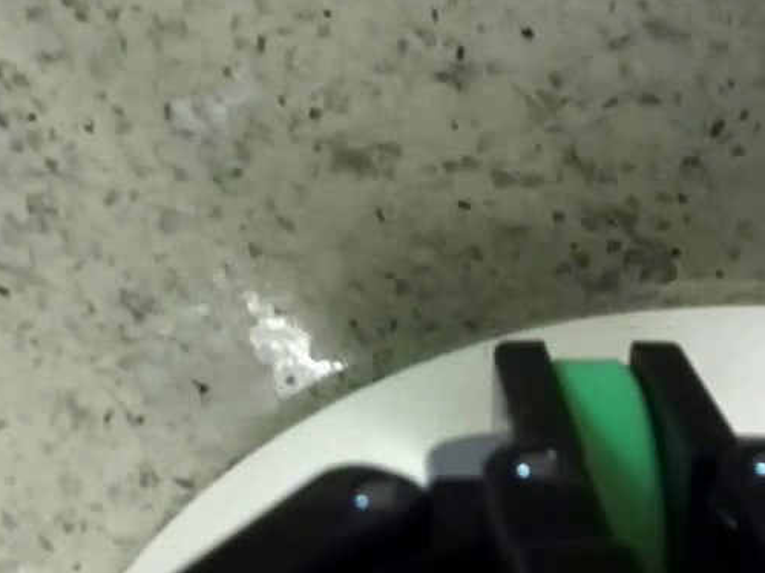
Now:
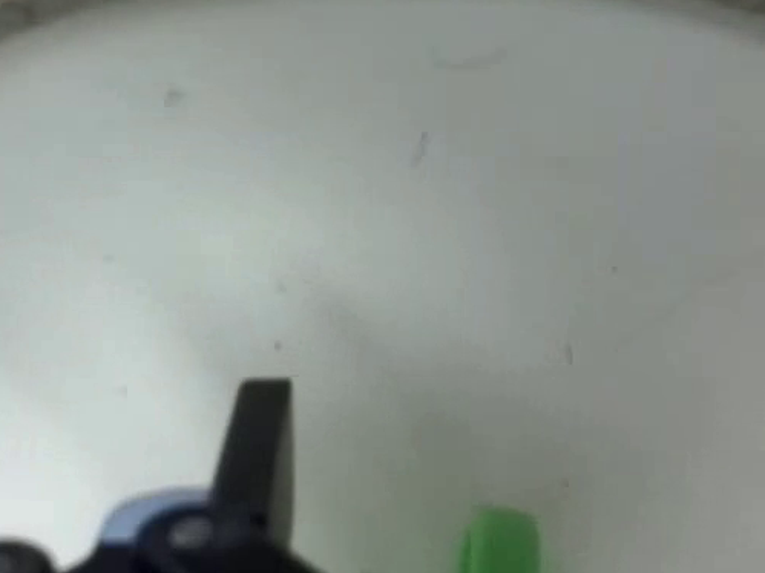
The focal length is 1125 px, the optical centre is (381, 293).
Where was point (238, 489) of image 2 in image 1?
on the gripper
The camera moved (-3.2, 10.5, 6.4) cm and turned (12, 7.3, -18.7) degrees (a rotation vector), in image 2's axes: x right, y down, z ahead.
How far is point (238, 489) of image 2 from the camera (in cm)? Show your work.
In image 1: it moves with the camera, so can't triangulate
Estimated depth ≈ 12.6 cm
